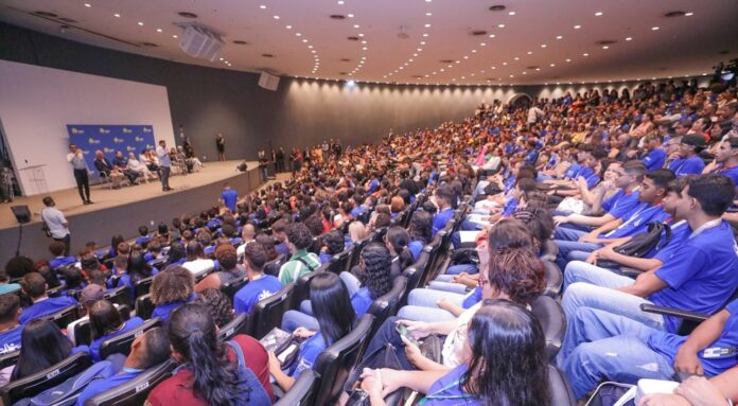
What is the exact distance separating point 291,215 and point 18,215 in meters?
5.71

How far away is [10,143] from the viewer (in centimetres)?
949

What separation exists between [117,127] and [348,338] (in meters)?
13.9

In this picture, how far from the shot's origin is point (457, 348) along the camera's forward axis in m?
1.65

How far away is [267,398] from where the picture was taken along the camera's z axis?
1534 mm

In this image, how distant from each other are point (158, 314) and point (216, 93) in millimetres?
16619

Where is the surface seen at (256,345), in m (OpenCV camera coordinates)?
(-0.52, 0.65, 1.67)

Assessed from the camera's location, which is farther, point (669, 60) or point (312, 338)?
point (669, 60)

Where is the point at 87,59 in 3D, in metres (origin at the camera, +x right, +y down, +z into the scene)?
(-9.06, -4.61, 11.76)

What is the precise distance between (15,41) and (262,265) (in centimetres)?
1186

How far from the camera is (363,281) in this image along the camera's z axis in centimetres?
256

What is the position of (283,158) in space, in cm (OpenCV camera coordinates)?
(-469, -245, 2009)

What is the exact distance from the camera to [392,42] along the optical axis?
1211 centimetres

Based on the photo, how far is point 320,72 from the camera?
18875 mm

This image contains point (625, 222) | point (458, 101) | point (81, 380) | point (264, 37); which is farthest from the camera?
point (458, 101)

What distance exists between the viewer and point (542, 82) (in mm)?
24453

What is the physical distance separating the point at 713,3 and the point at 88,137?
671 inches

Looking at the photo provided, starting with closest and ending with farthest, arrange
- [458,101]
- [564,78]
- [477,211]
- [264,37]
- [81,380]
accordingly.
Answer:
[81,380] → [477,211] → [264,37] → [564,78] → [458,101]

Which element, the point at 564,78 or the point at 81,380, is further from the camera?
the point at 564,78

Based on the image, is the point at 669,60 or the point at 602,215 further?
the point at 669,60

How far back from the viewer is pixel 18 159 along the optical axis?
967 cm

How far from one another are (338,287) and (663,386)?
139 centimetres

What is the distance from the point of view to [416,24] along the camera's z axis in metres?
9.92
